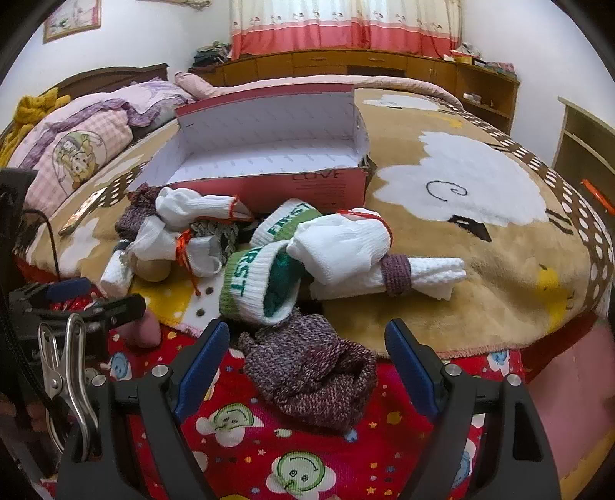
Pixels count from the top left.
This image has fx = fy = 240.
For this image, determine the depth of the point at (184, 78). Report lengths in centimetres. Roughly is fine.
98
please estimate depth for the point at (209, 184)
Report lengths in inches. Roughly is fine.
8
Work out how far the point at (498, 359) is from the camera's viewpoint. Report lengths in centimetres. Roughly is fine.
12
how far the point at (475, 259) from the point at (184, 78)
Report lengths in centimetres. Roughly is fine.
162
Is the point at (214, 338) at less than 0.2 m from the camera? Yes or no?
yes
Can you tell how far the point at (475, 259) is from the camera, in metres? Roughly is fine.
0.17
